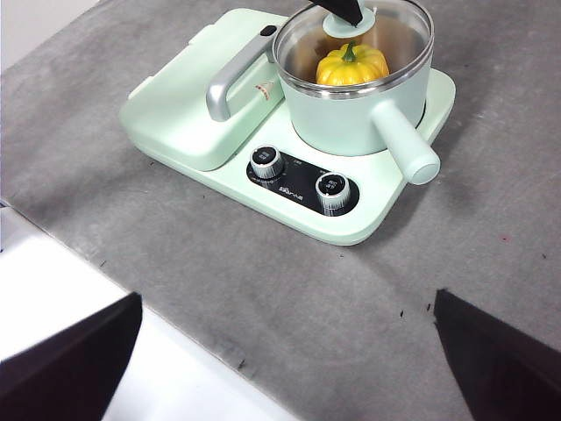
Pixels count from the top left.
1. How far does the surface at [314, 104] lie from the point of view of this shot?
38.1 cm
2. please estimate depth for the small steamer located at [351, 123]
38.5 cm
3. What's the distance between the surface at [534, 195] and the small steamer located at [351, 123]?
21.6 cm
4. Depth ordering question: the surface at [270, 224] in front of the surface at [427, 54] relative to the camera? True or false?
false
5. Estimate the distance that separates the surface at [509, 269] and the surface at [427, 54].
21.9 cm
